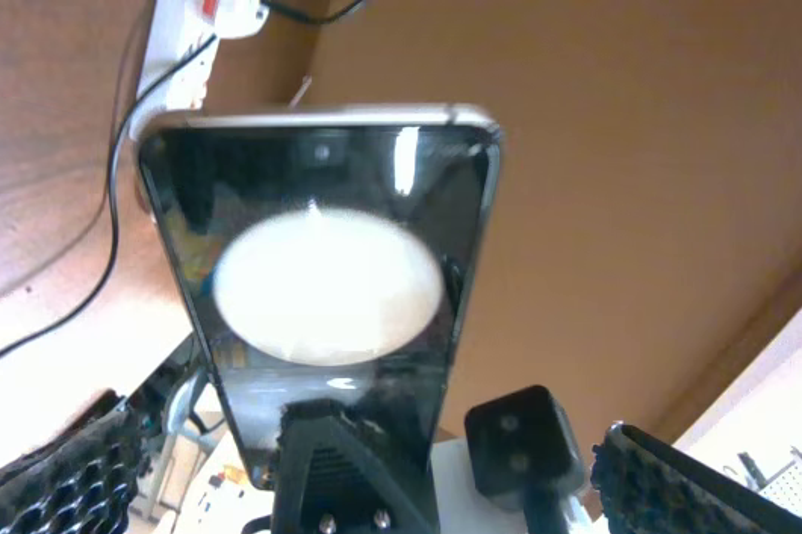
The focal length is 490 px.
**Question:** What planar move lines the claw up with the socket at (176, 56), no forward motion, in meters?
**Answer:** 0.142 m to the left, 0.058 m up.

**Question:** How far is the socket at (176, 56) beyond where the jaws currently end, along the gripper axis, in meters?
**Answer:** Roughly 0.302 m.

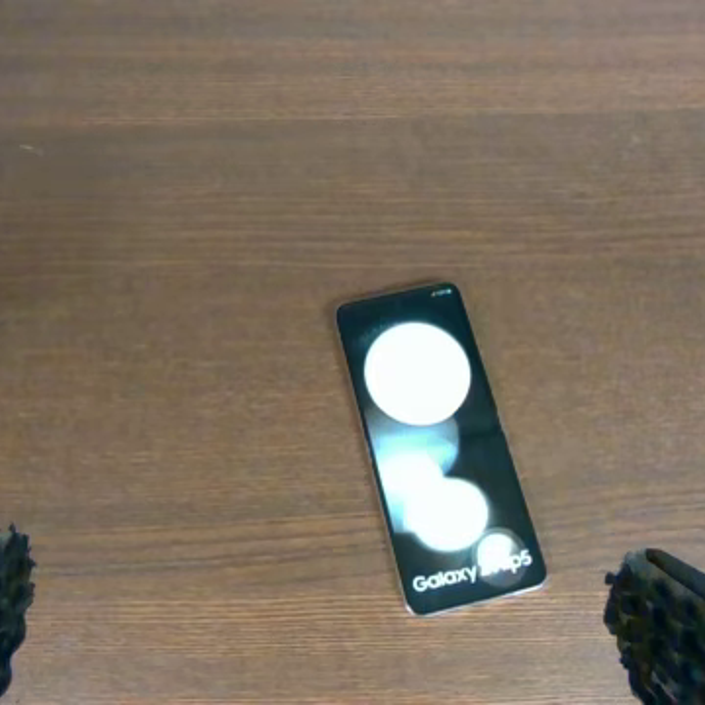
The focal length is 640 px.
**Question:** How far is the phone at (437, 449) beyond where the jaws currently end, along the gripper axis, in meters?
**Answer:** Roughly 0.200 m.

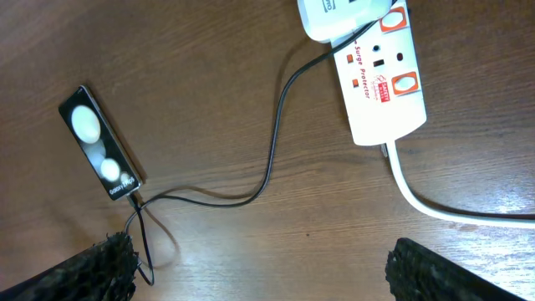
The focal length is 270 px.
**Question:** How far is the adapter at (338, 15) beyond where the jaws currently end, along the gripper axis, in meters?
**Answer:** Roughly 0.162 m.

